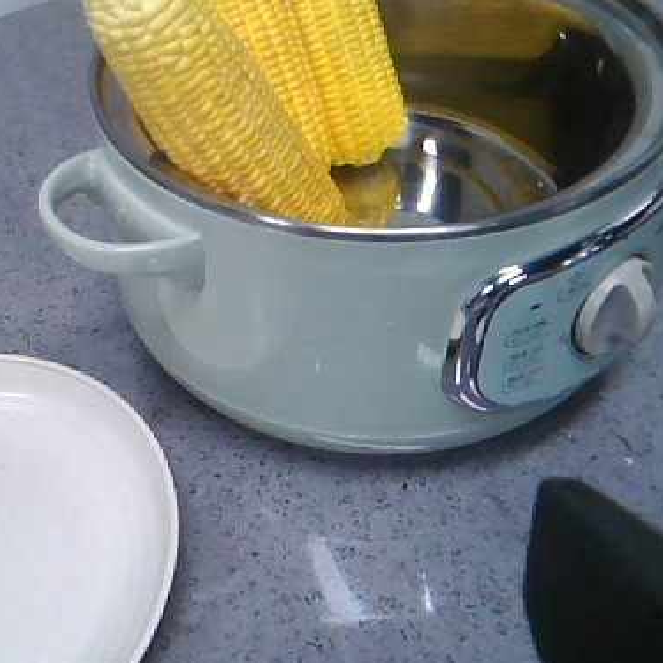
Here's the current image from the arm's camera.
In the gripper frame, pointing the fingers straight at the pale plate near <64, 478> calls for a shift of 78 mm left and 126 mm down.
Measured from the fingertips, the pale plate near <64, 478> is 270 mm away.
